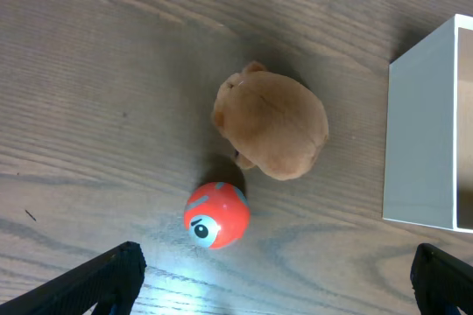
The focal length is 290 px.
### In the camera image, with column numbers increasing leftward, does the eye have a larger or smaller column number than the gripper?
larger

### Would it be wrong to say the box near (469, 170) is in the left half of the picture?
yes

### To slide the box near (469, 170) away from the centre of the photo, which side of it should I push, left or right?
left

